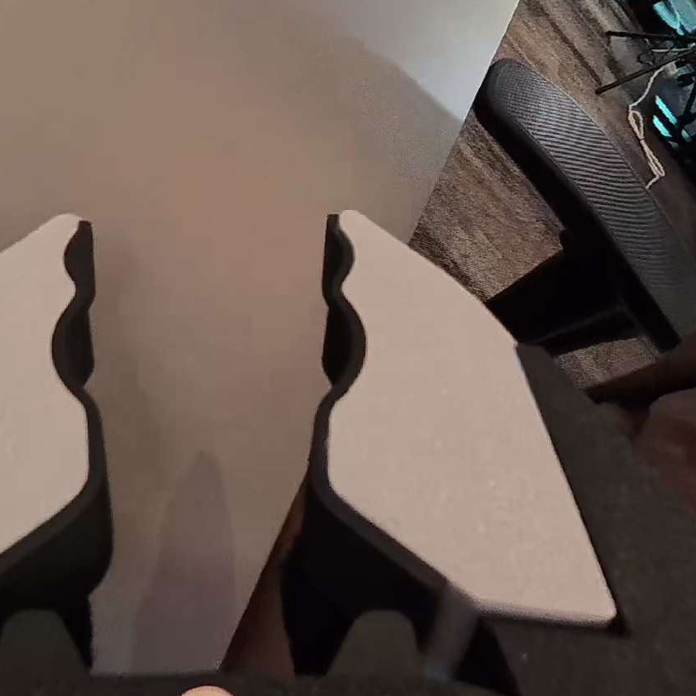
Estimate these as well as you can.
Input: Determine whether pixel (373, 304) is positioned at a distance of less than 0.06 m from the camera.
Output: No.
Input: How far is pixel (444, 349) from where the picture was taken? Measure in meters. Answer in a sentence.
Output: The distance between the lens and pixel (444, 349) is 0.096 m.
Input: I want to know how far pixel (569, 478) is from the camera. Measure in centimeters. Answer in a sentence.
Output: The depth of pixel (569, 478) is 8.2 cm.
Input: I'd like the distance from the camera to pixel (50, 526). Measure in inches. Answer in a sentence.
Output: Pixel (50, 526) has a depth from the camera of 2.6 in.
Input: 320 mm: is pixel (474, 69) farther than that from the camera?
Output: Yes.
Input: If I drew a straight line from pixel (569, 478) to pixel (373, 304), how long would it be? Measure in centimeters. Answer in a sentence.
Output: Pixel (569, 478) and pixel (373, 304) are 3.5 cm apart.
